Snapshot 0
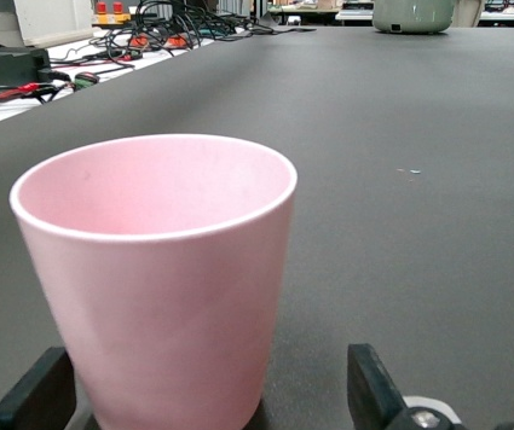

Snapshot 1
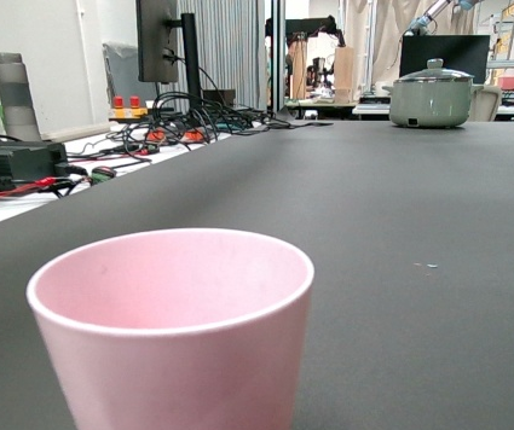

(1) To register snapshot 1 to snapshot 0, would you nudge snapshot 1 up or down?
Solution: Up
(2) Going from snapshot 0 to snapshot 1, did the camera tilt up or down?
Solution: Up
